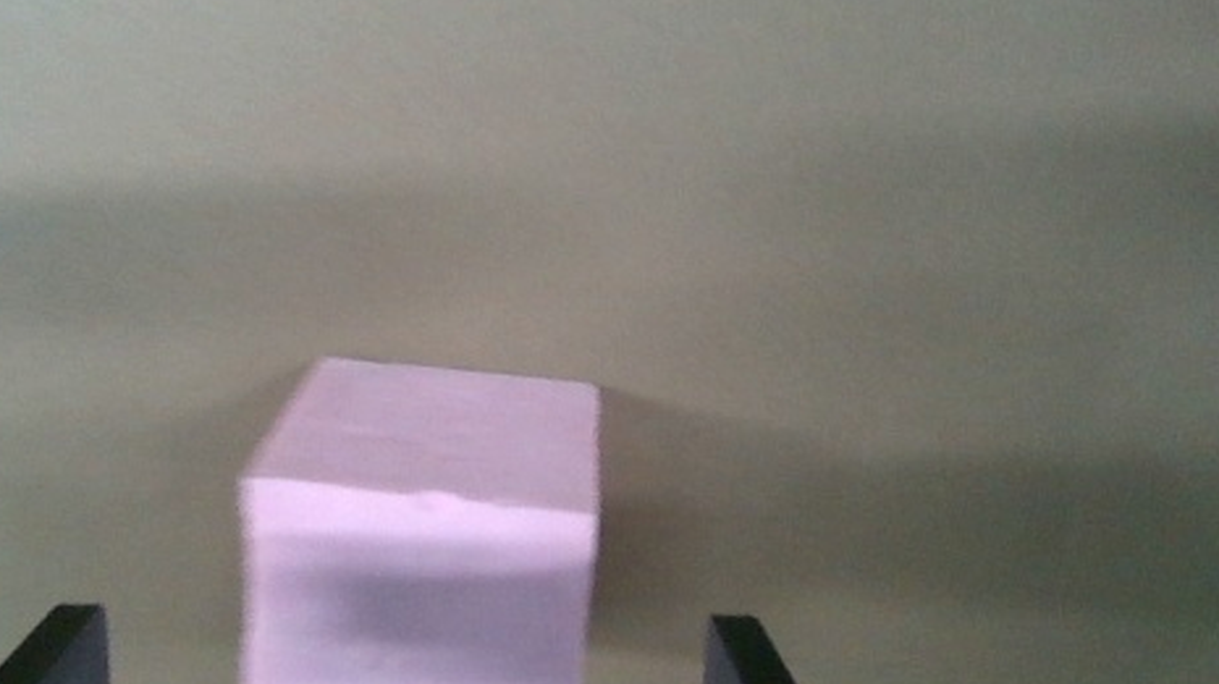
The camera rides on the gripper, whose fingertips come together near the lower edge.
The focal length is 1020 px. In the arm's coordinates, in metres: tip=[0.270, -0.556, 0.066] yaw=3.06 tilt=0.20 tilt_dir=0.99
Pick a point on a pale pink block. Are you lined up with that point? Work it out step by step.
Pale pink block: at (420, 501)
Where the gripper would land: (421, 617)
Gap right in the image ≈ 0.000 m
Gap up in the image ≈ 0.022 m
Image right, in the arm's axes = (cos(yaw), sin(yaw)) = (cos(3.06), sin(3.06)) = (-0.997, 0.082)
Image up, in the arm's axes = (-sin(yaw), cos(yaw)) = (-0.082, -0.997)
Move = gap right * image right + gap up * image up = 0.000 * (-0.997, 0.082) + 0.022 * (-0.082, -0.997) = (-0.002, -0.022) m
Target = tip + move = (0.270, -0.556) + (-0.002, -0.022) = (0.268, -0.578) m
Distance to move = sqrt((-0.002)^2 + (-0.022)^2) = 0.022 m
Lined up (within 0.02 m)? 0.022 >= 0.02, so no
